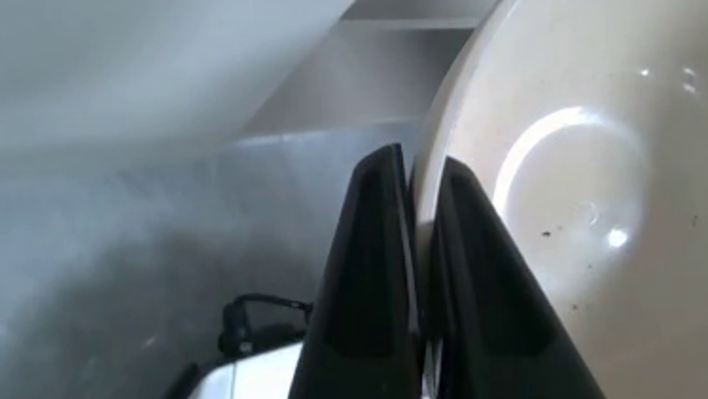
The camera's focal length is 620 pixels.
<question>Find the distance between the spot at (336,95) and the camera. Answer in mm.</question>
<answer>Close to 690 mm.</answer>
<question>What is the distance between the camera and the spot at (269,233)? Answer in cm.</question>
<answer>It's 82.8 cm away.</answer>
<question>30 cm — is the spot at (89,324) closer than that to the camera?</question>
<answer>no</answer>
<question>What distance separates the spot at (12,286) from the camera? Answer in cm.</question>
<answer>Close to 68.3 cm.</answer>
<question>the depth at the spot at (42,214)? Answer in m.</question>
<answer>0.705 m.</answer>
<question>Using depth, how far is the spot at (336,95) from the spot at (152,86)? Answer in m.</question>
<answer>I'd say 0.309 m.</answer>
